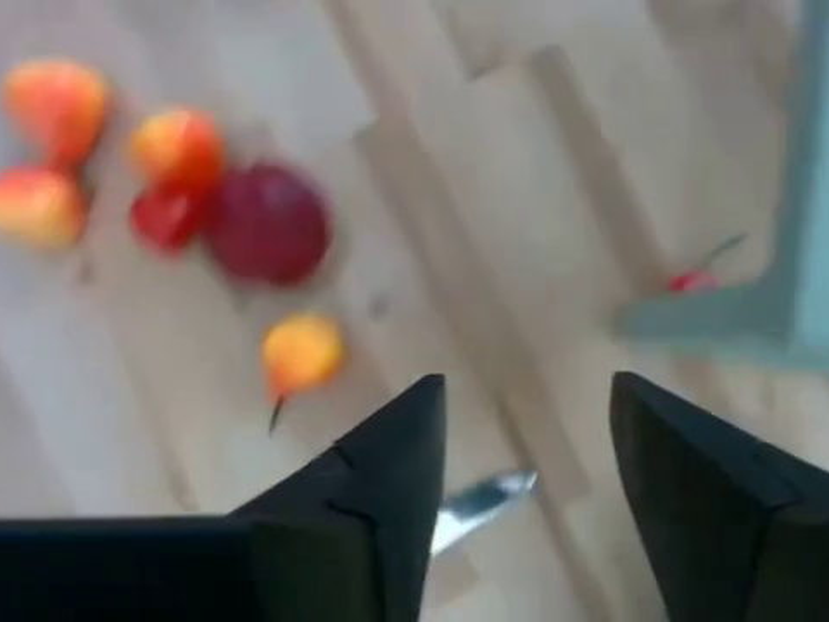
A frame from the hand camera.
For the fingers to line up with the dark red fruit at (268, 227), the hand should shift 8.8 cm left.
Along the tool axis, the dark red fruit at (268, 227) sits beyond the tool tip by 9.9 cm.
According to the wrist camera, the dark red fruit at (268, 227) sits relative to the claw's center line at 1.3 cm up.
